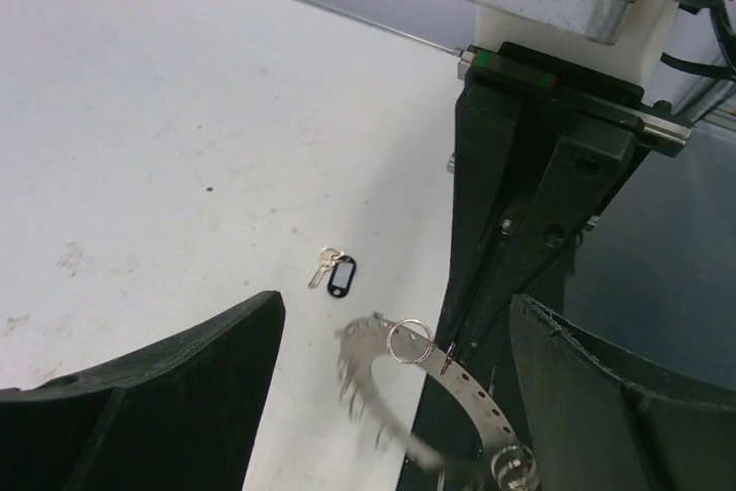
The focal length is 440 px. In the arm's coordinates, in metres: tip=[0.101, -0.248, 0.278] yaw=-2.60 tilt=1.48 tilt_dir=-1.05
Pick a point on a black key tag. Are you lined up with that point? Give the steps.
Black key tag: pixel (345, 266)
Going straight down, the gripper lands at: (336, 445)
Error right in the image ≈ -0.009 m, ignoring height (the point only appears right of the landing spot because of the viewpoint)
Error up in the image ≈ 0.172 m
Image right, in the arm's axes = (cos(yaw), sin(yaw)) = (cos(-2.60), sin(-2.60)) = (-0.857, -0.516)
Image up, in the arm's axes = (-sin(yaw), cos(yaw)) = (0.516, -0.857)
Move = error right · image right + error up · image up = -0.009 · (-0.857, -0.516) + 0.172 · (0.516, -0.857) = (0.096, -0.143) m
Target = tip + move = (0.101, -0.248) + (0.096, -0.143) = (0.197, -0.391) m
Distance to move = √(0.096² + (-0.143)²) = 0.172 m
Lined up (within 0.02 m)? 0.172 ≥ 0.02, so no
